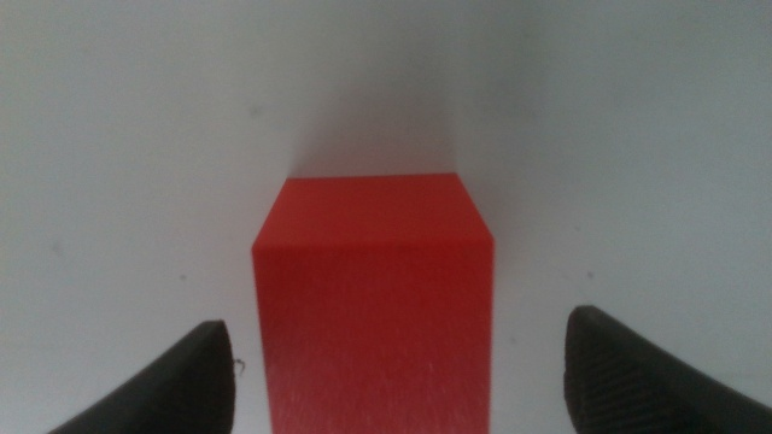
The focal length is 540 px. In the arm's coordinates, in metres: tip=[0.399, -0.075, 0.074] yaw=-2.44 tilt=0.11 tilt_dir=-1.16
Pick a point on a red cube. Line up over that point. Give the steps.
Red cube: pixel (374, 247)
Going straight down, the gripper lands at: (409, 350)
Error right in the image ~ -0.006 m
Error up in the image ~ 0.026 m
Image right, in the arm's axes = (cos(yaw), sin(yaw)) = (cos(-2.44), sin(-2.44)) = (-0.764, -0.645)
Image up, in the arm's axes = (-sin(yaw), cos(yaw)) = (0.645, -0.764)
Move = error right * image right + error up * image up = -0.006 * (-0.764, -0.645) + 0.026 * (0.645, -0.764) = (0.021, -0.016) m
Target = tip + move = (0.399, -0.075) + (0.021, -0.016) = (0.420, -0.091) m
Distance to move = sqrt(0.021**2 + (-0.016)**2) = 0.026 m
Lined up before moving (within 0.02 m)? 0.026 >= 0.02, so no
